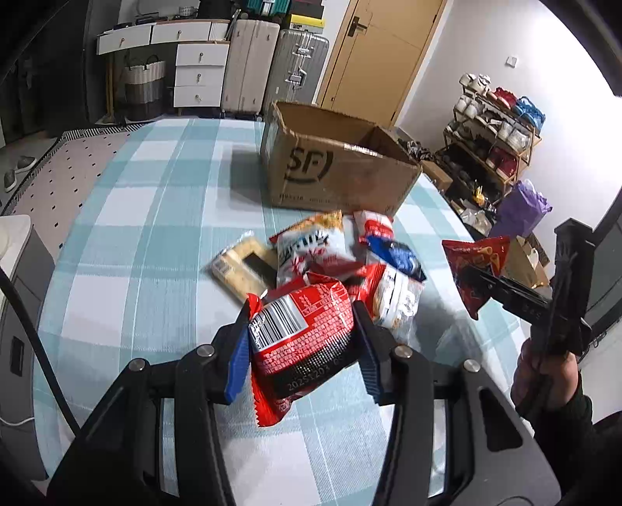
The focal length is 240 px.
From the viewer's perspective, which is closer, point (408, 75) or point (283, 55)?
point (283, 55)

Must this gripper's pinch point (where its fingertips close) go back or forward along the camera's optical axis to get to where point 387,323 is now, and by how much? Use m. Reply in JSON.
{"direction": "forward", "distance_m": 0.067}

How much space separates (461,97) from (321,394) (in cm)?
196.1

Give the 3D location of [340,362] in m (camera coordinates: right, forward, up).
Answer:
(0.016, 0.097, -0.053)

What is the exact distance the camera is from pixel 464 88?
48.28 inches

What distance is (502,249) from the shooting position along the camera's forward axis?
0.193 meters

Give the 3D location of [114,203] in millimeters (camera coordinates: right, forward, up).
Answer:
(-260, 247, 55)

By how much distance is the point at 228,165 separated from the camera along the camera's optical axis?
0.360m

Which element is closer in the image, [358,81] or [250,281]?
[250,281]

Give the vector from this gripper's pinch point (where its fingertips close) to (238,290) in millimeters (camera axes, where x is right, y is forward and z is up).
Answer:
(-61, 82, -9)

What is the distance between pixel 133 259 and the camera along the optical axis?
20.9 centimetres

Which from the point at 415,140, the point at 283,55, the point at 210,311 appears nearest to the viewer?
the point at 210,311

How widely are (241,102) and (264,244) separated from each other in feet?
5.213

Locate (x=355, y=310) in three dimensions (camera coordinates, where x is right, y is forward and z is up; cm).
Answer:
(2.4, 10.9, -3.1)

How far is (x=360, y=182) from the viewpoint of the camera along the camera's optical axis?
0.302 meters

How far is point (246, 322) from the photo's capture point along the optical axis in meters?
0.099

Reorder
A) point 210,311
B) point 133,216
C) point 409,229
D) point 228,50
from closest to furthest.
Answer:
point 210,311 < point 133,216 < point 409,229 < point 228,50

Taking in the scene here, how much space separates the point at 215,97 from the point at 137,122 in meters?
0.620

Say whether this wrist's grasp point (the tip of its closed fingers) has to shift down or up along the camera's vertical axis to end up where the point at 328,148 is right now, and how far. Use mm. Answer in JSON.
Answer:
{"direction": "up", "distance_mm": 144}

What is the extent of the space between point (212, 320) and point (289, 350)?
13.2cm

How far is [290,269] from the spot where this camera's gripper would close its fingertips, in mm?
72

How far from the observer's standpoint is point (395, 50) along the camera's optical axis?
1.641 meters

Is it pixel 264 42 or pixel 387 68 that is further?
pixel 387 68

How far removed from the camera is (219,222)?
276 mm

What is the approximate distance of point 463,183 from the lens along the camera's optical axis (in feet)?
4.551

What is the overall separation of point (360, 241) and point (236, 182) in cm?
19.5

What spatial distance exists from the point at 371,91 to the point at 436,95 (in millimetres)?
675
